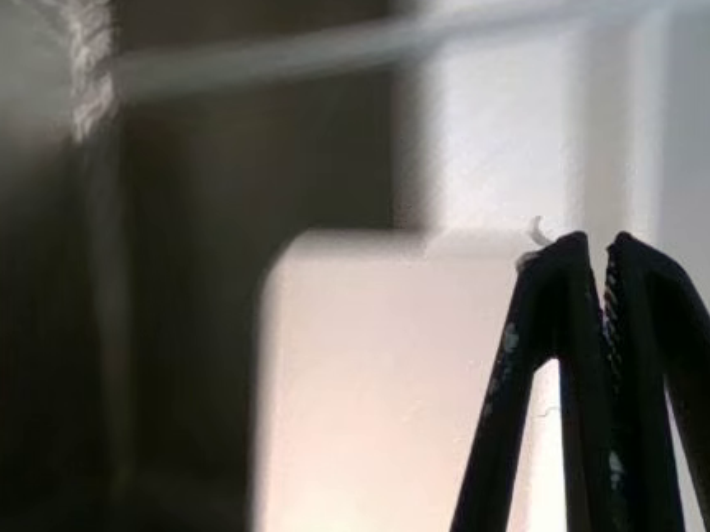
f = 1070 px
depth at the spot at (585, 22):
64 centimeters.
depth at the spot at (132, 462):
65 centimeters.
depth at the spot at (534, 295):
12 centimeters.
depth at the spot at (152, 193):
62 centimeters.
depth at the spot at (20, 170):
61 centimeters.
depth at the spot at (475, 154):
63 centimeters.
the spot at (116, 496) camera distance:
65 centimeters.
